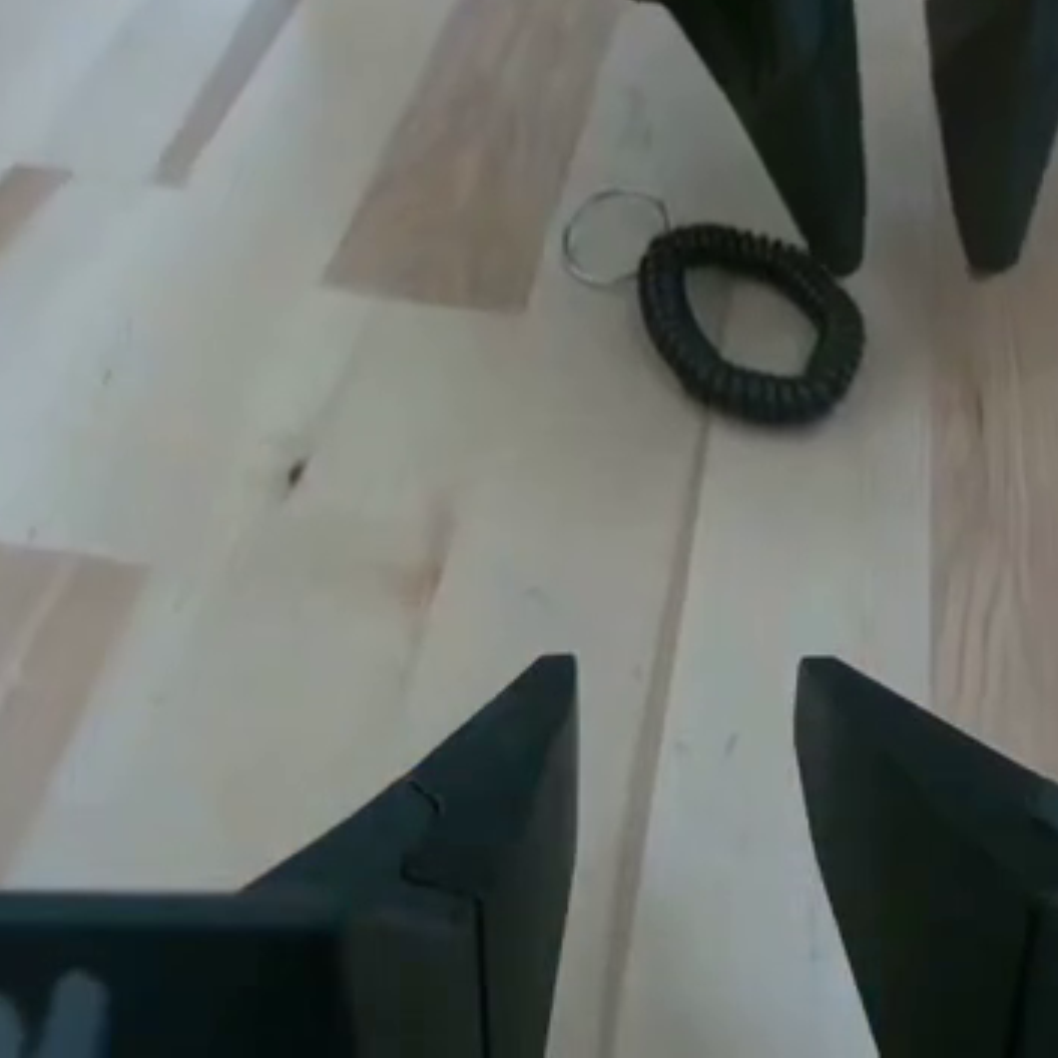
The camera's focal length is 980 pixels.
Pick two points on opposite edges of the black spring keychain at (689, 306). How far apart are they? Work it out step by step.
Actual span ≈ 6.7 cm
Endpoints: (566, 265), (857, 362)
Apparent span = √((857 − 566)² + (362 − 265)²) = 307 px
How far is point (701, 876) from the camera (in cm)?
14.7
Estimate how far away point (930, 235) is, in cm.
22.4
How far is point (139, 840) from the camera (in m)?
0.15
